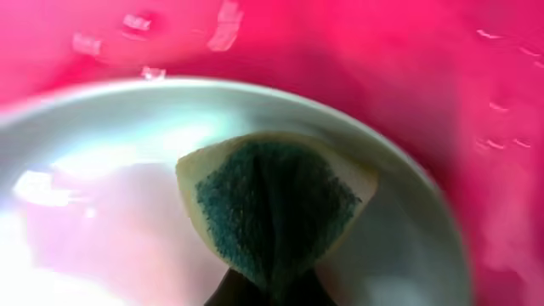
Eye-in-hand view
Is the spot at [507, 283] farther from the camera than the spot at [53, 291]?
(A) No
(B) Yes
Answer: (B)
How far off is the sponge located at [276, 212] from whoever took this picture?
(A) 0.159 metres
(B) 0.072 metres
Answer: (B)
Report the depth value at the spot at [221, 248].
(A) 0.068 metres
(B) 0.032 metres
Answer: (A)
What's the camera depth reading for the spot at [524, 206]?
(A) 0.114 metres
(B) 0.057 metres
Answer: (A)
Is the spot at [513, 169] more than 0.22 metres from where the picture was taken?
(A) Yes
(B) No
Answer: (B)
